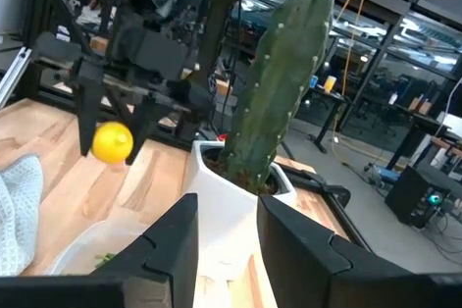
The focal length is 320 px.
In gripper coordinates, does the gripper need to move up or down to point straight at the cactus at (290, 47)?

up

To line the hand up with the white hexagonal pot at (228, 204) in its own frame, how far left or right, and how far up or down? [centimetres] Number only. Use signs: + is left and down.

(-1.5, 12.7)

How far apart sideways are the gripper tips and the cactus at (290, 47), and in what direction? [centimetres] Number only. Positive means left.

-7.7

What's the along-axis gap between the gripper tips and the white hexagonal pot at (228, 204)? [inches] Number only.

8.9

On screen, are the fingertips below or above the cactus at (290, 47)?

below

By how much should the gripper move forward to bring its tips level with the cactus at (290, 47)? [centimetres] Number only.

25.0

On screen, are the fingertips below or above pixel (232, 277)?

above

